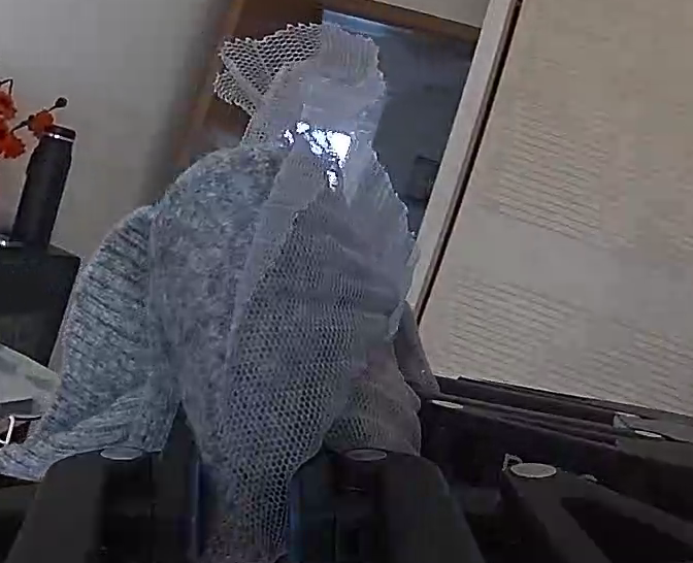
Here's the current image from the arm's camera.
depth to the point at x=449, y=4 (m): 2.72
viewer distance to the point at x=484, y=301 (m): 2.20
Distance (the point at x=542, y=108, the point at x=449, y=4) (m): 0.77
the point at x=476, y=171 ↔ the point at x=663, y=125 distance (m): 0.59
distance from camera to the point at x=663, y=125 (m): 2.14
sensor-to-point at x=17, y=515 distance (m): 0.09
